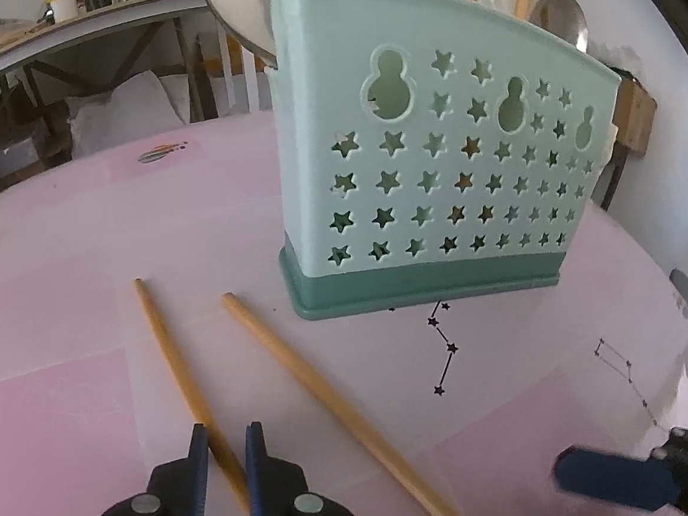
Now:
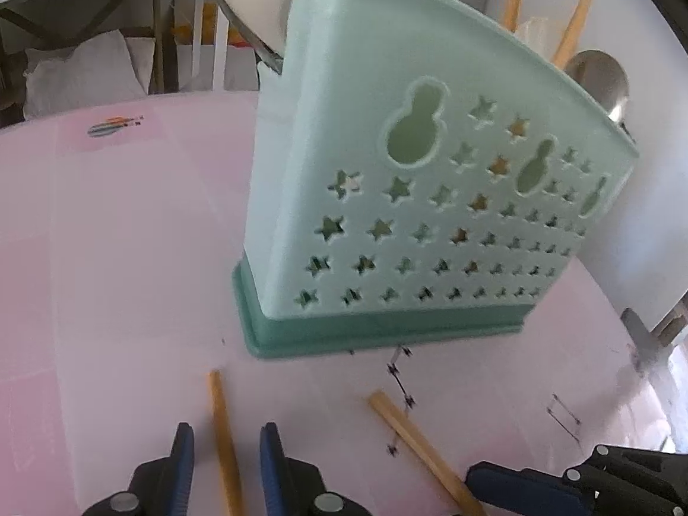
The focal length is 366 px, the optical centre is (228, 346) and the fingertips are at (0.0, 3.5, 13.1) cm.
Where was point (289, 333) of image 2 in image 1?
[331, 295]
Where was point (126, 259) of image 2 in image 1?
[182, 257]
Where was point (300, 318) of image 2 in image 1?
[336, 275]
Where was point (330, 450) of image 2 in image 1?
[378, 395]
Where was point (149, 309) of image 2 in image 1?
[206, 293]
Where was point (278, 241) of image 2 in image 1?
[303, 205]
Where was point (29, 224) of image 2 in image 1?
[91, 239]
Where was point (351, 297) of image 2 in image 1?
[379, 252]
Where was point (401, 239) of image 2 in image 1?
[409, 189]
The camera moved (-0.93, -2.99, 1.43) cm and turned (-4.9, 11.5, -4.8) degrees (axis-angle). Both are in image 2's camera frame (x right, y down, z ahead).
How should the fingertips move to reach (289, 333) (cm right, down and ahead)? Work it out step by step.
In image 1: (331, 295)
Lens distortion: small
Without the rotation = (331, 295) rotated by (4.9, -11.5, 4.8) degrees = (261, 271)
Shift in y = 271 - 333 = -62 px
Pixels from centre = 271 - 346 = -75 px
Depth = (focal length · move down - pixels from centre · move ahead) / shift = (366 · (-2.99) - (-75) · 1.43) / (-62) = (-1094.34 - (-107.25)) / (-62) = -987.09 / (-62) = 15.9 cm
Right of the camera = (x - centre x) · depth / focal length = (289 - 228) · 15.9 / 366 = 2.6 cm
Down from the camera = (y - centre y) · depth / focal length = (333 - 346) · 15.9 / 366 = -0.6 cm
Offset = (right, down, depth) - fingertips = (2.6, -0.6, 15.9) - (0.0, 3.5, 13.1) = (2.6, -4.1, 2.8) cm
Between the fingers? no
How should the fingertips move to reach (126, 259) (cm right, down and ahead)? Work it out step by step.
In image 1: (182, 257)
Lens distortion: small
Without the rotation = (182, 257) rotated by (4.9, -11.5, 4.8) degrees = (112, 211)
Shift in y = 211 - 259 = -48 px
Pixels from centre = 211 - 346 = -135 px
Depth = (focal length · move down - pixels from centre · move ahead) / shift = (366 · (-2.99) - (-135) · 1.43) / (-48) = (-1094.34 - (-193.05)) / (-48) = -901.29 / (-48) = 18.8 cm
Right of the camera ≈ -5.5 cm
Down from the camera ≈ -4.7 cm
Offset = (right, down, depth) - fingertips = (-5.5, -4.7, 18.8) - (0.0, 3.5, 13.1) = (-5.5, -8.2, 5.7) cm
Between the fingers? no
